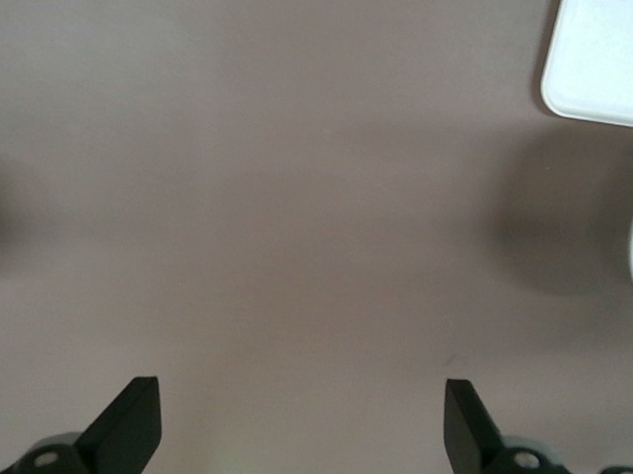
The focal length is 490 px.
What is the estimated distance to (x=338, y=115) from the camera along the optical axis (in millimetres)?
498

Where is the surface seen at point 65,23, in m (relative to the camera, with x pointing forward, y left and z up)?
(0.460, 0.239, 0.204)

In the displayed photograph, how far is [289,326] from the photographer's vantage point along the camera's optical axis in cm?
57.2

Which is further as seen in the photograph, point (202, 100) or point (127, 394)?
point (202, 100)

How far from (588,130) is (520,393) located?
1.109 feet

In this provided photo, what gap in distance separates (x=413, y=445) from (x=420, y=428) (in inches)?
1.12

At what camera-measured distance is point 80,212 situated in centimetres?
51.9

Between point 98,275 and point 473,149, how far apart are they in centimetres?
43.4

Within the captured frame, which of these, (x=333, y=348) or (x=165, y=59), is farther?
(x=333, y=348)

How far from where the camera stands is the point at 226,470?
0.634 metres

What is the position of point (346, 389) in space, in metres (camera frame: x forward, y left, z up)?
(0.604, -0.038, -0.190)

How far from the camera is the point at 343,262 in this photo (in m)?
0.550

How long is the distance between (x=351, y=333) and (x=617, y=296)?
0.331 m

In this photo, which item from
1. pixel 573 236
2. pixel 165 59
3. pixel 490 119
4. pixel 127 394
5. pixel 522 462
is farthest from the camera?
pixel 573 236

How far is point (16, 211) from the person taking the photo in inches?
20.29

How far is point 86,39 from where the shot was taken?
18.30 inches

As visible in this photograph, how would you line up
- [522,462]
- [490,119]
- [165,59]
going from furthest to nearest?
1. [490,119]
2. [165,59]
3. [522,462]

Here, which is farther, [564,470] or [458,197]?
[458,197]

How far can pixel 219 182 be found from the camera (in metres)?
0.515

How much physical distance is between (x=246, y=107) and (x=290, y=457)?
1.446ft

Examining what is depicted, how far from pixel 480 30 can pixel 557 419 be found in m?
0.505

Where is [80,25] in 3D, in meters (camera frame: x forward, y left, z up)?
(0.461, 0.225, 0.202)

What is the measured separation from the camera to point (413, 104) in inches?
19.61
